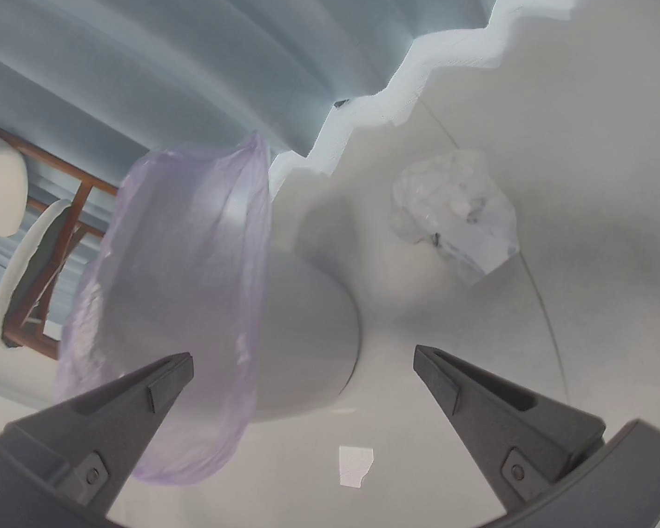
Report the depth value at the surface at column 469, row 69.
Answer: Along the camera's viewing axis, the surface at column 469, row 69 is 25.0 centimeters out.
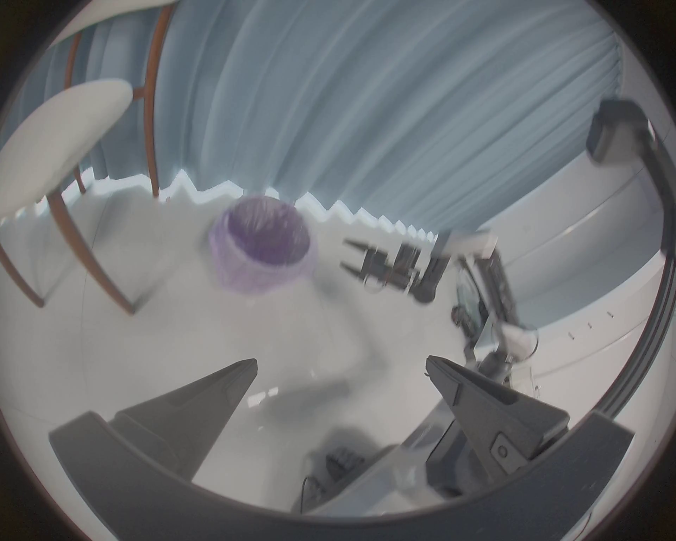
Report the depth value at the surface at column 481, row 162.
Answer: Along the camera's viewing axis, the surface at column 481, row 162 is 80.7 centimeters out.
